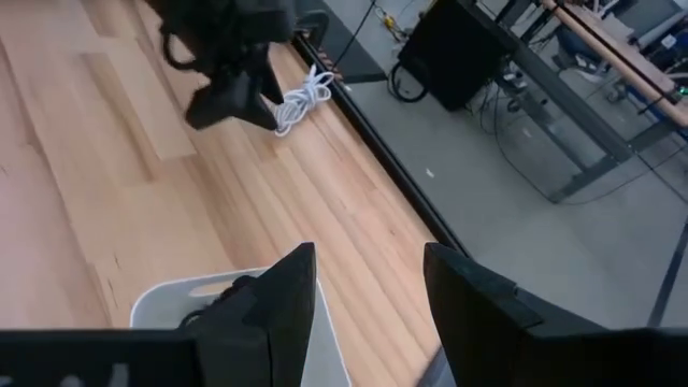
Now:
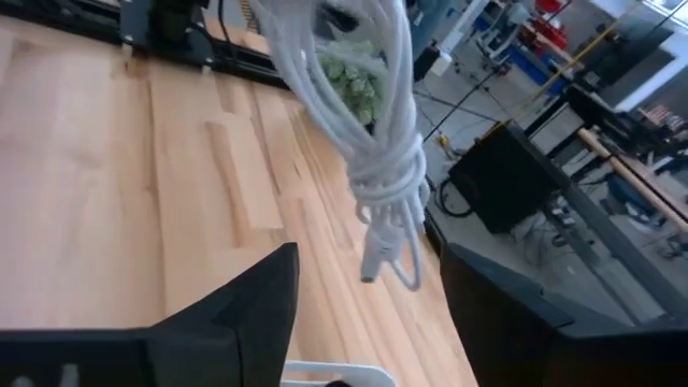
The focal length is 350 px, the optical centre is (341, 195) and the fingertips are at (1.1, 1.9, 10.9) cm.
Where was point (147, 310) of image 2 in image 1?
[63, 261]
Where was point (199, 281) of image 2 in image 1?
[116, 221]
